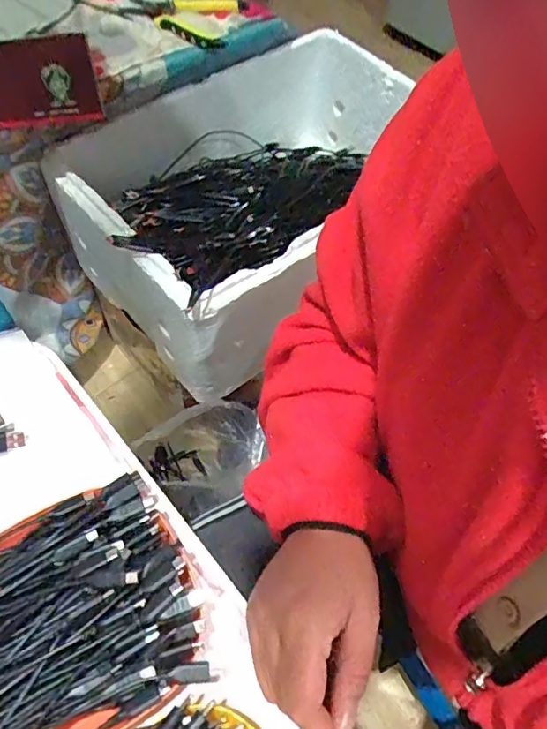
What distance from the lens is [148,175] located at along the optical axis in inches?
30.60

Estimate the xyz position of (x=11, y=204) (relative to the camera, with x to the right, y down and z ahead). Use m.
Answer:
(-0.340, -0.207, 0.684)

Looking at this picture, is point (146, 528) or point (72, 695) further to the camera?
point (146, 528)

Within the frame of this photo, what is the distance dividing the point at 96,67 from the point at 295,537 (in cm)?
56.9

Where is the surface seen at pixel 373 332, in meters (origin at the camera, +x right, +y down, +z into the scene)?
(0.066, -0.021, 0.348)

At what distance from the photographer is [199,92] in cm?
73.9

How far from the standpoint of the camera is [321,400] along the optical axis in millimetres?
394

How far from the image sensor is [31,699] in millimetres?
281

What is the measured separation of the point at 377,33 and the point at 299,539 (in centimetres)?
177.2

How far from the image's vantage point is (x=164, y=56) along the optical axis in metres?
0.658

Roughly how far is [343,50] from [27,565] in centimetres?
85.6

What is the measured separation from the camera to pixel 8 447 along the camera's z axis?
39.7cm

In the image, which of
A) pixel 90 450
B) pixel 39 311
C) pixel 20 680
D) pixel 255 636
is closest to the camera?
pixel 20 680

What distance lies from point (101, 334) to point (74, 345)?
0.056 metres

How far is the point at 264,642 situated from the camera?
1.006 ft

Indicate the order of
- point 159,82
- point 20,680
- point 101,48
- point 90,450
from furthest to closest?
point 159,82 > point 101,48 > point 90,450 > point 20,680

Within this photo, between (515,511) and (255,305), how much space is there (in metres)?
0.436

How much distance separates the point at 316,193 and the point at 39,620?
1.969 feet

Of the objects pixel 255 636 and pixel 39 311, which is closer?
pixel 255 636

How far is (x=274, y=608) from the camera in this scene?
30.3cm

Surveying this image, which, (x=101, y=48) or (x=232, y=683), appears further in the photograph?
(x=101, y=48)

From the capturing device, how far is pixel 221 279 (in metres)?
0.586

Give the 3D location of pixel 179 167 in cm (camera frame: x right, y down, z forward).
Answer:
(-13.2, -27.6, 74.0)
